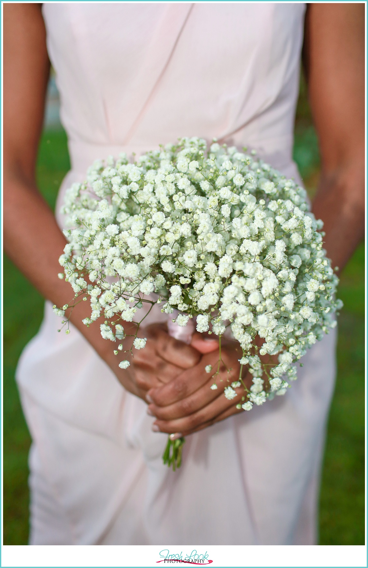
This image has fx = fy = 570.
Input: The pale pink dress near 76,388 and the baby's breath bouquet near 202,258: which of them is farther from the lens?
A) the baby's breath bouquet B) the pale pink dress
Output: B
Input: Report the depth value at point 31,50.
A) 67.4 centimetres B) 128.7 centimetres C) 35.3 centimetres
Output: A
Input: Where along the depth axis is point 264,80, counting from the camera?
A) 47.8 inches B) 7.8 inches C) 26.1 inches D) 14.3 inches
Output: C
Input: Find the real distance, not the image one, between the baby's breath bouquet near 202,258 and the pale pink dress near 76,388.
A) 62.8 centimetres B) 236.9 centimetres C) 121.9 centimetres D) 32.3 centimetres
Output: D
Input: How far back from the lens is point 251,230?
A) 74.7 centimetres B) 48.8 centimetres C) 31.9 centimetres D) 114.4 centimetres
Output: B
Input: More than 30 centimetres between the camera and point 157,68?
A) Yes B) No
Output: A
